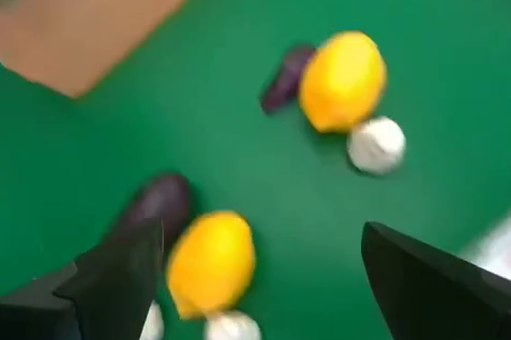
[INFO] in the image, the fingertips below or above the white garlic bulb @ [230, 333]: above
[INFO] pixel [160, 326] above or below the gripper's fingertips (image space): below
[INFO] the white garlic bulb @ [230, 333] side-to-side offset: left 0.5 inches
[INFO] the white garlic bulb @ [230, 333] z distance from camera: 8.0 inches
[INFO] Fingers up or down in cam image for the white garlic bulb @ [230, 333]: down
